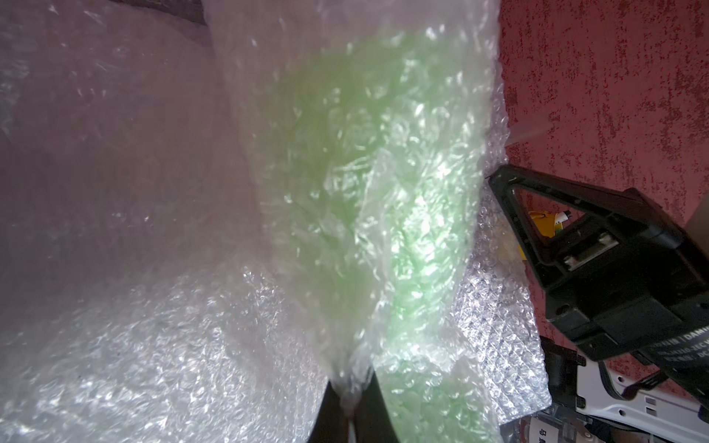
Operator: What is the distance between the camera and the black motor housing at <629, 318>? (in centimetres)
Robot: Approximately 12.3 cm
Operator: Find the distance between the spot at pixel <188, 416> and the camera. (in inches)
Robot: Approximately 5.5 in
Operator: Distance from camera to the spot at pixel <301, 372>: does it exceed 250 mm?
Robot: No
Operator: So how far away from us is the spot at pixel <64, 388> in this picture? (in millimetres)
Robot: Approximately 107 mm
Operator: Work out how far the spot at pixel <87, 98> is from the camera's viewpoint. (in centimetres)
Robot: Approximately 12.0 cm
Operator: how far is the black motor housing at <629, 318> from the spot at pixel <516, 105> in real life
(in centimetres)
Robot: Approximately 62.0 cm
